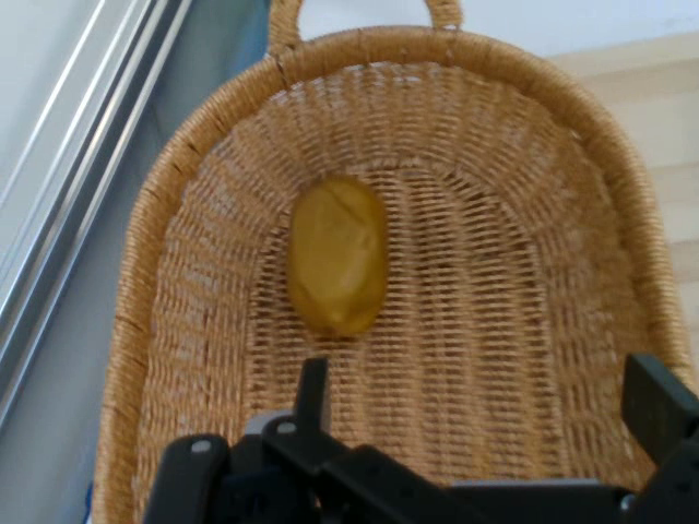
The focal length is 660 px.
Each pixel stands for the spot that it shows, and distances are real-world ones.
d(pixel <365, 401>, pixel <30, 170>) - 31 centimetres
the potato camera distance - 33 centimetres
pixel <296, 73> depth (from camera) - 38 centimetres
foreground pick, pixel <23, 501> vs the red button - not found
